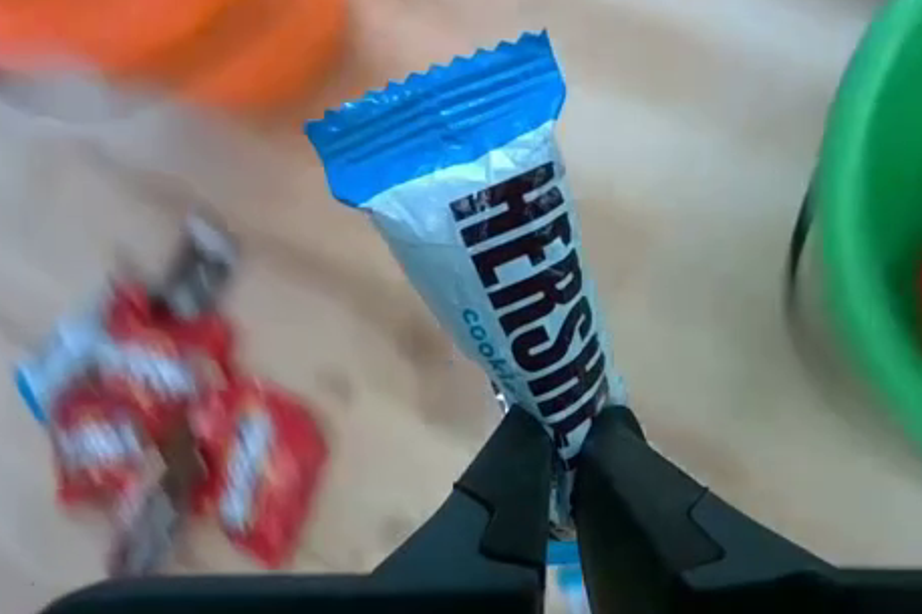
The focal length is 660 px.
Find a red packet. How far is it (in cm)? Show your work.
Pixel: (256, 427)
Edge pixels: (225, 531), (277, 387)
Apparent span = sqrt((277 - 225)**2 + (531 - 387)**2) = 153 px
Real span ~ 7.6 cm
Depth = focal length * real span / apparent span = 660 * 7.6 / 153 = 32.8 cm
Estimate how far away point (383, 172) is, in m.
0.084
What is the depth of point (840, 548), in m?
0.271
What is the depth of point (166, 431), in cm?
33.1
